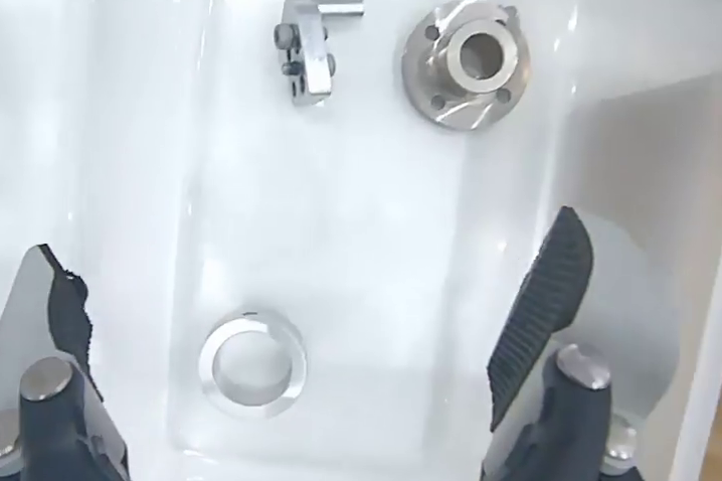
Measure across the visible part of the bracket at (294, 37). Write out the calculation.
Actual size ≈ 2.6 cm
Endpoints: (274, 29), (331, 52)
Size in the image = √((331 - 274)² + (52 - 29)²) = 61 px
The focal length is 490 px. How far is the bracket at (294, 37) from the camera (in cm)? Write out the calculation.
Distance from the camera = focal length × actual size / size in the image = 490 × 2.6 / 61 = 20.9 cm
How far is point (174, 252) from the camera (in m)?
0.220
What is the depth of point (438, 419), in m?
0.232
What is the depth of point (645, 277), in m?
0.084
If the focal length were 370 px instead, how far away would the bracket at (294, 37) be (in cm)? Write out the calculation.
Distance from the camera = focal length × actual size / size in the image = 370 × 2.6 / 61 = 15.8 cm
